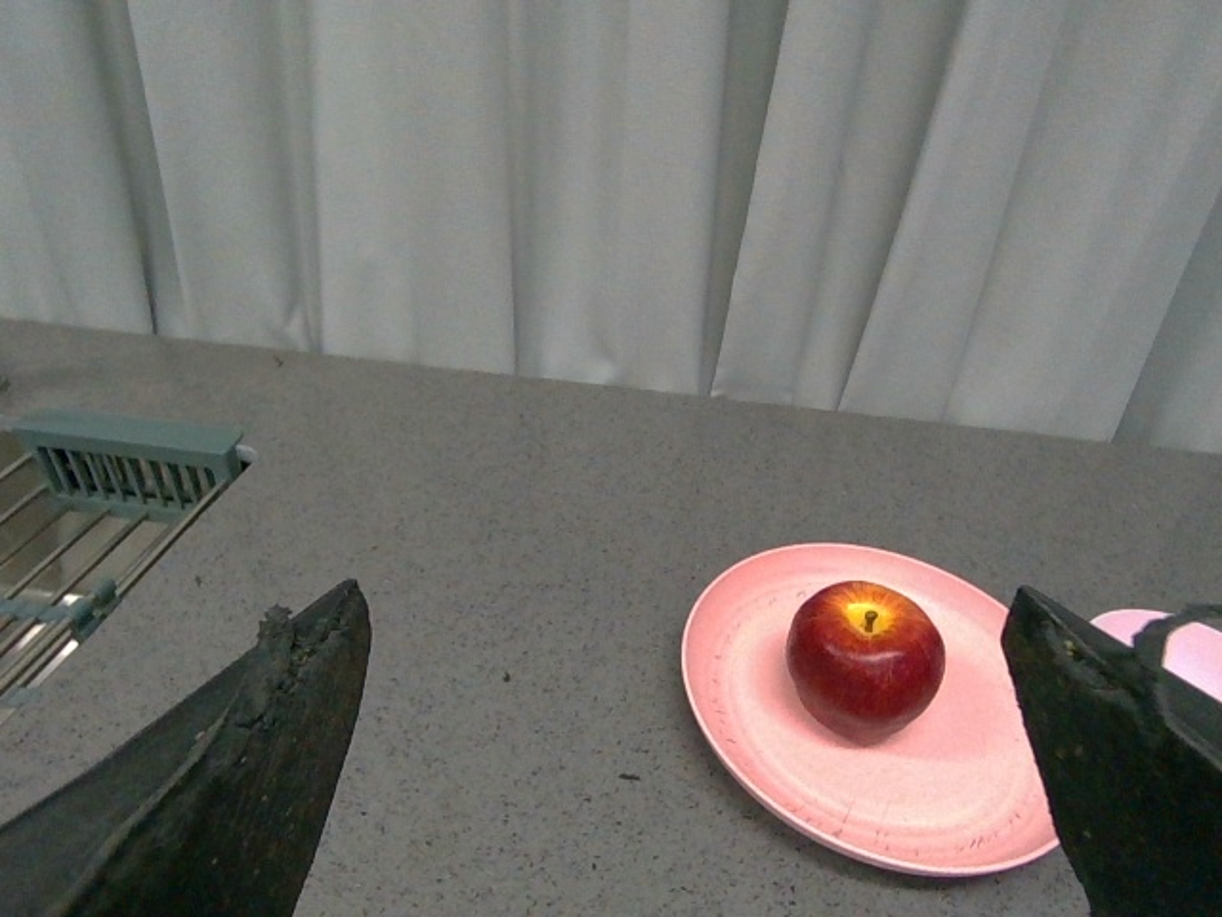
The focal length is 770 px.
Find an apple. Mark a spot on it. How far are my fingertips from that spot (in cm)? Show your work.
Where the fingertips would meet: at (687, 608), depth ≈ 10.2 cm
Apple: at (863, 648), depth ≈ 38.8 cm
Forward = object depth − fingertip depth = 38.8 − 10.2 = 28.6 cm
Right of the fingertips ≈ 11.9 cm
Down from the fingertips ≈ 7.3 cm
Distance = √(forward² + right² + down²) = √(28.6² + 11.9² + 7.3²) = 31.8 cm
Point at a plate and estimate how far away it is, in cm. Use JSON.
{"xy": [940, 801], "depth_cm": 39.5}
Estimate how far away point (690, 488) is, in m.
0.63
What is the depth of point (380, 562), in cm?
54.1
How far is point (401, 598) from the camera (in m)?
0.51
